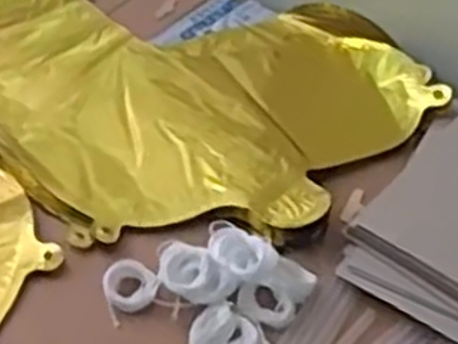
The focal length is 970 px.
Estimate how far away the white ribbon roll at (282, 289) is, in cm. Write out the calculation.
Endpoints: (294, 261), (254, 321)
Physical size ~ 3.7 cm
Size in the image = sqrt((294 - 254)**2 + (321 - 261)**2) = 72 px
Distance = focal length * physical size / size in the image = 970 * 3.7 / 72 = 49.8 cm
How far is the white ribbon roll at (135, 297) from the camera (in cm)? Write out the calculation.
Endpoints: (109, 310), (157, 277)
Physical size ~ 3.0 cm
Size in the image = sqrt((157 - 109)**2 + (310 - 277)**2) = 58 px
Distance = focal length * physical size / size in the image = 970 * 3.0 / 58 = 50.2 cm
